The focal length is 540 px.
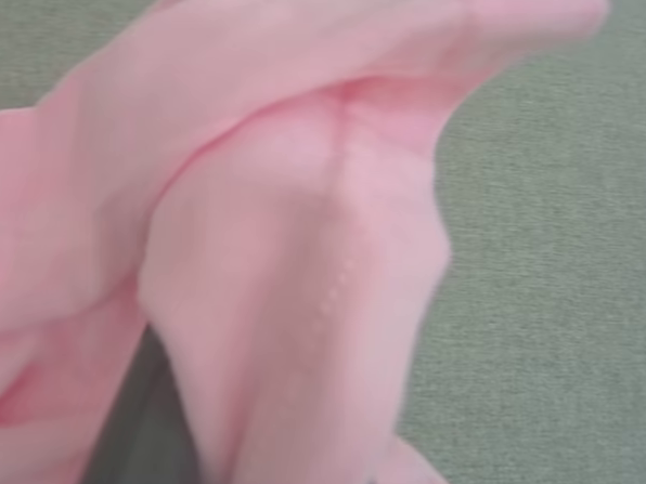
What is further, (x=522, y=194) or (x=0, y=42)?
(x=522, y=194)

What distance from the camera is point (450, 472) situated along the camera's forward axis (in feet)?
0.655

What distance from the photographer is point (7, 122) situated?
6.49 inches

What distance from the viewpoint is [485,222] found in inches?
8.85

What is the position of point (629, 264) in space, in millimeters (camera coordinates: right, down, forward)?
(119, 8, 243)

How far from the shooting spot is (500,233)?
22.6 centimetres

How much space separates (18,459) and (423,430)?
0.130m

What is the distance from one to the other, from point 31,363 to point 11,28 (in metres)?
0.129

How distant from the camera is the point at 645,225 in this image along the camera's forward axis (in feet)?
0.822

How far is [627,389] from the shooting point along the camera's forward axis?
0.229m

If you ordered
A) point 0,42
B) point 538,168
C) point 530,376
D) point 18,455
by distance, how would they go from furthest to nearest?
1. point 538,168
2. point 530,376
3. point 0,42
4. point 18,455

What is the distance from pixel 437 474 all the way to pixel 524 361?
2.08 inches

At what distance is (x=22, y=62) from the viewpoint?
180 millimetres

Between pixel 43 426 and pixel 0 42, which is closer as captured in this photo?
pixel 43 426

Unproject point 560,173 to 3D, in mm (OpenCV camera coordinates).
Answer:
(96, -29, 242)

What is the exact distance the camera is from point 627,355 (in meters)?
0.233

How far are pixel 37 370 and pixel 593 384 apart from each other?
19.6 cm

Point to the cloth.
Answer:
[270,261]
